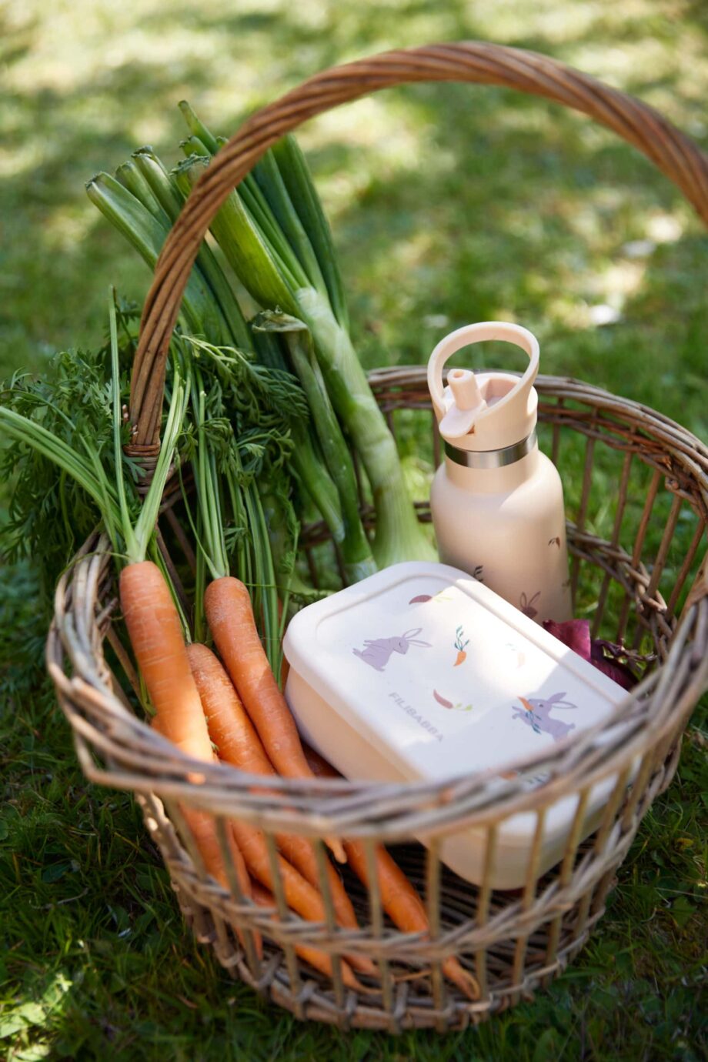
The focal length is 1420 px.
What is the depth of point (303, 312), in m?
0.830
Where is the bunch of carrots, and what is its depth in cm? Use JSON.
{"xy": [251, 749], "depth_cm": 73.6}
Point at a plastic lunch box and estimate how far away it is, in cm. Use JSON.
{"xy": [442, 696], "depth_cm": 69.9}
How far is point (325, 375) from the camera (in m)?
0.838
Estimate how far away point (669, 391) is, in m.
1.053
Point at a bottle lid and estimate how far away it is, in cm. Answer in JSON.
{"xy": [484, 392], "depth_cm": 77.6}
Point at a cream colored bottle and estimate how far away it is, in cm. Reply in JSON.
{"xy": [498, 479], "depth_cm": 75.7}
